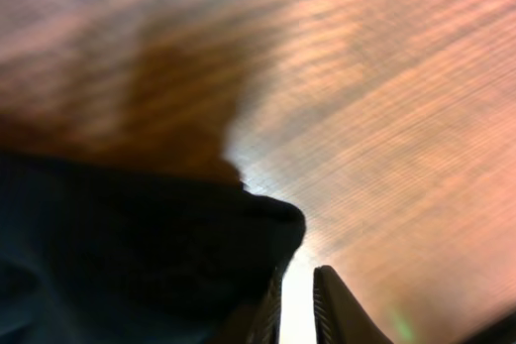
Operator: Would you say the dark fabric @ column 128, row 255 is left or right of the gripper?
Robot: left
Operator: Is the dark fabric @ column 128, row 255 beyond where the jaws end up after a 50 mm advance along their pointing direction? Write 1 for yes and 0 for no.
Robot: 0
